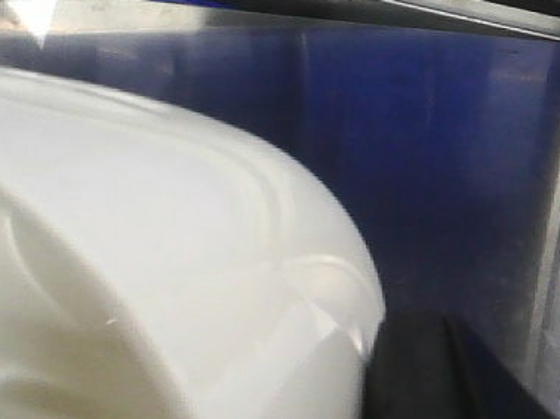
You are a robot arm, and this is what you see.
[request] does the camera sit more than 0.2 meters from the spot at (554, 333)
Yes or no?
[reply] yes
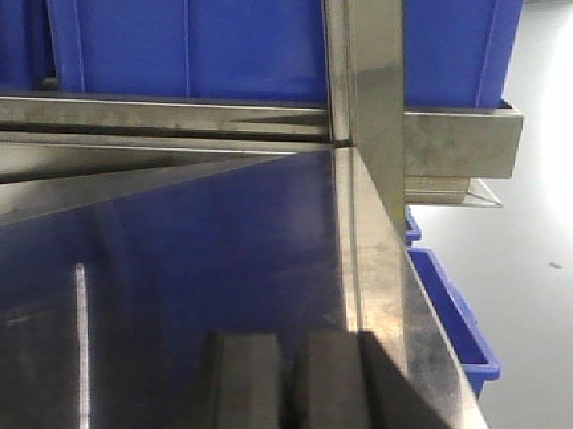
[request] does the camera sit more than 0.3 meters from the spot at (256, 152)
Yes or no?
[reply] yes
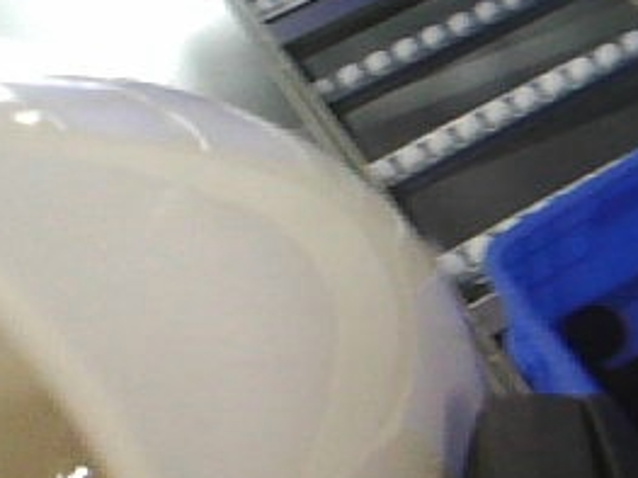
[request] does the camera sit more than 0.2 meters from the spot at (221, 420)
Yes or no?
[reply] no
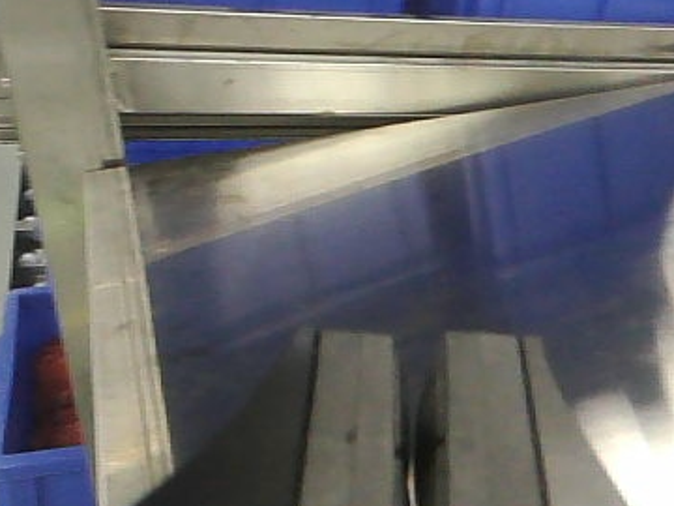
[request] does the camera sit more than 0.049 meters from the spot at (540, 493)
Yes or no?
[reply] yes
